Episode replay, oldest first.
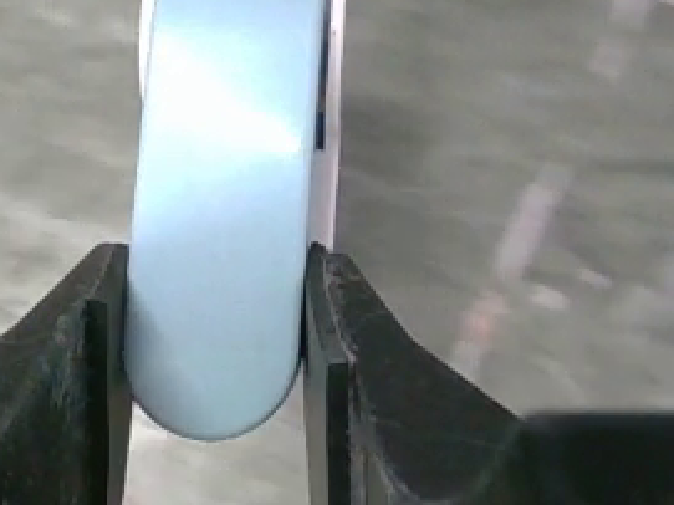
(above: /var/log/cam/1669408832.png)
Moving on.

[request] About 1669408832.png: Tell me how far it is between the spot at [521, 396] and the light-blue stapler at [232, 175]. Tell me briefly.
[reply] About 9.3 centimetres, straight-line.
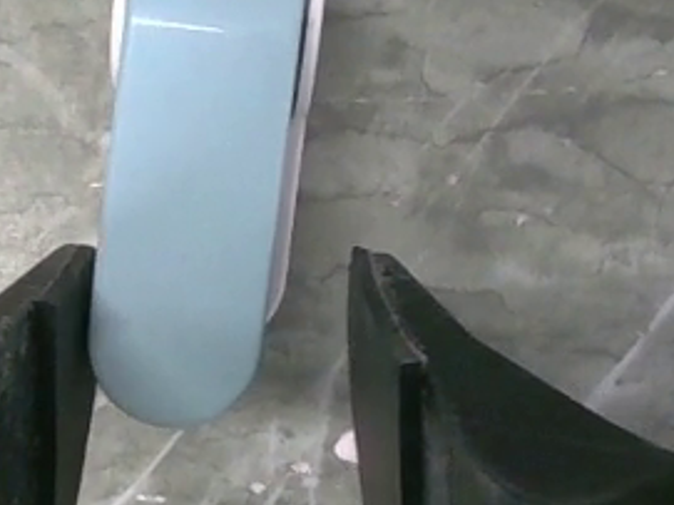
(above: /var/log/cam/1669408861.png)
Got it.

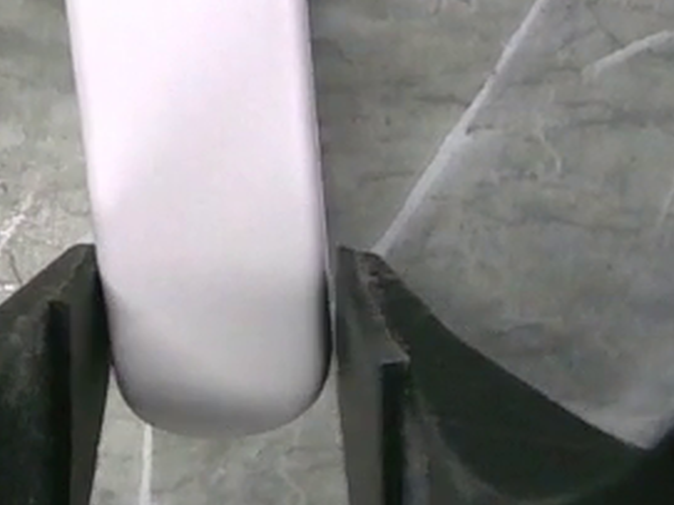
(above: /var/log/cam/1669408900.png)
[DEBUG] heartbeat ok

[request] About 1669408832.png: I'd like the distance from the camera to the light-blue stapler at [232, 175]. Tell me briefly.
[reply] Close to 13.4 centimetres.
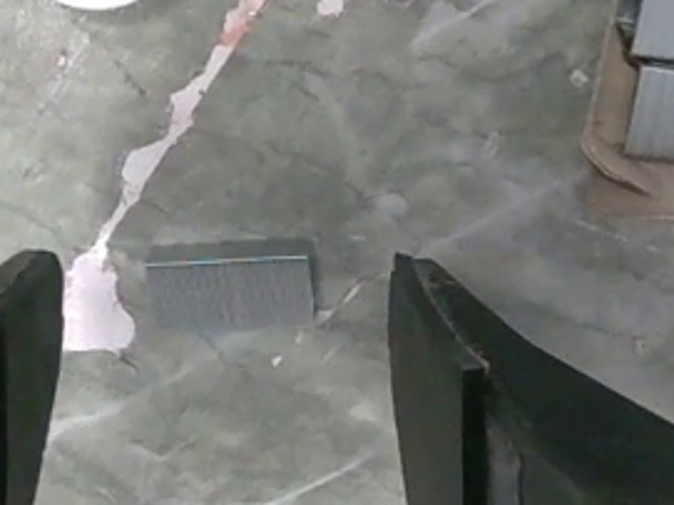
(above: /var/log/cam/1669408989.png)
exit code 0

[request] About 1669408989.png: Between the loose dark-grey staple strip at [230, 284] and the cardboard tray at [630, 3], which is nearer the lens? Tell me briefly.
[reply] I'd say the cardboard tray.
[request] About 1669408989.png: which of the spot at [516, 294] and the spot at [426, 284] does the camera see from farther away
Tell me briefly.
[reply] The spot at [516, 294] lies farther out.
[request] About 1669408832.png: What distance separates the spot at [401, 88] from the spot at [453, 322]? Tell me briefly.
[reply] They're about 4.5 centimetres apart.
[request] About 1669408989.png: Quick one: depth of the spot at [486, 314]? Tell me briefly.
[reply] 12.0 centimetres.
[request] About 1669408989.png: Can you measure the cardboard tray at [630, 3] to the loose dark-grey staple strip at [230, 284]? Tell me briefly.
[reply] roughly 7.2 centimetres
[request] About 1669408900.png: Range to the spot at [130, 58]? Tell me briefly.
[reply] The camera is 12.4 centimetres from the spot at [130, 58].
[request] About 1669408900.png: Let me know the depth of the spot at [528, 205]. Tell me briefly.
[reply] Somewhere near 17.5 centimetres.
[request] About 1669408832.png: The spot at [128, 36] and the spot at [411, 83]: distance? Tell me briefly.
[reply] My estimate is 5.5 centimetres.
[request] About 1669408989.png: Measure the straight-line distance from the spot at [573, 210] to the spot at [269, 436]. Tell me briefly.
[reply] That's roughly 6.2 centimetres.
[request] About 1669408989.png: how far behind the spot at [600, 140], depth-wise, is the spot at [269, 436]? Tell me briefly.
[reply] The gap is 3.3 centimetres.
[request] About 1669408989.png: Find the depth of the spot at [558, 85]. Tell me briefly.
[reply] 15.2 centimetres from the camera.
